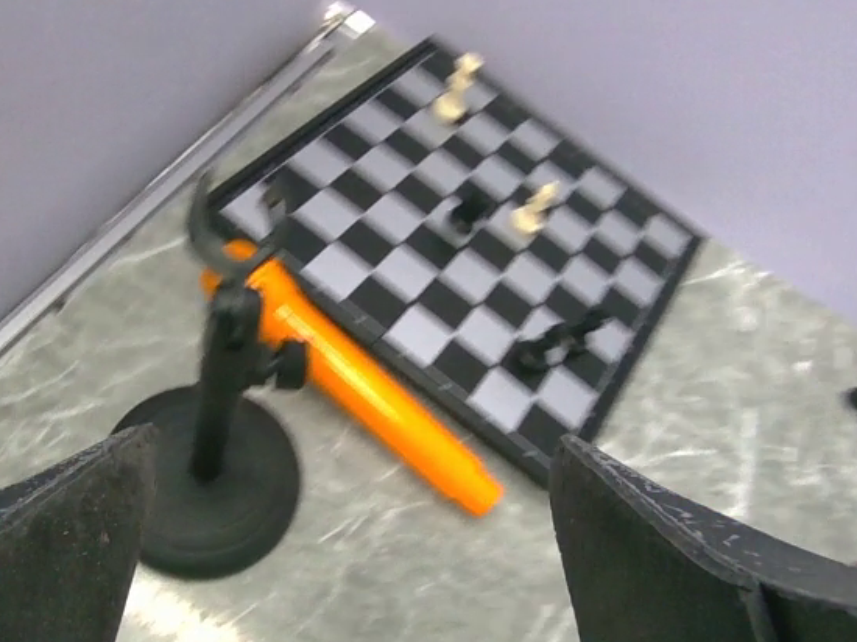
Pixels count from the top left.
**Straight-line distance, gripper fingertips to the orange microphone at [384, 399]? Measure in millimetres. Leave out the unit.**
270

